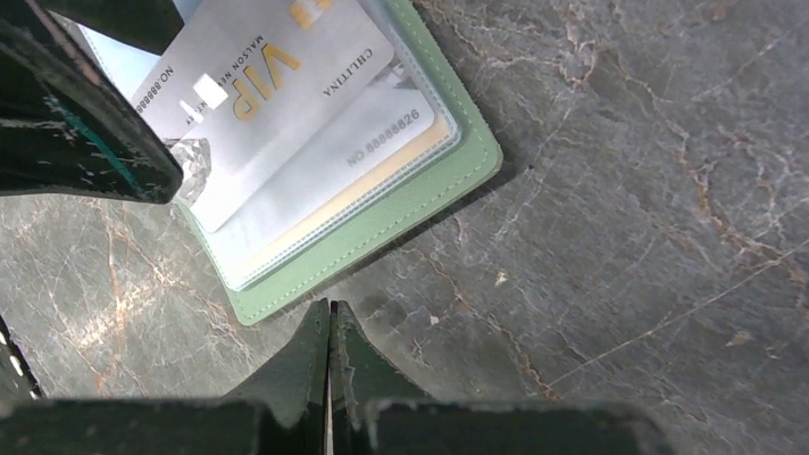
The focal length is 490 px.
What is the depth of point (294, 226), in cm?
15.6
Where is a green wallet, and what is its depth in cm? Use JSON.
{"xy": [469, 163], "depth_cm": 13.3}
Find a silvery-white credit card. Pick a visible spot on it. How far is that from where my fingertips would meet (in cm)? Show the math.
Where the fingertips would meet: at (329, 311), depth: about 15.0 cm
Silvery-white credit card: at (278, 51), depth: about 14.7 cm
Forward = object depth - fingertip depth = 14.7 - 15.0 = -0.3 cm
Right of the fingertips: about -1.5 cm
Down from the fingertips: about -7.8 cm
Straight-line distance = sqrt(forward^2 + right^2 + down^2) = sqrt((-0.3)^2 + (-1.5)^2 + (-7.8)^2) = 7.9 cm
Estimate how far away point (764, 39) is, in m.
0.109
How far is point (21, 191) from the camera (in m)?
0.111
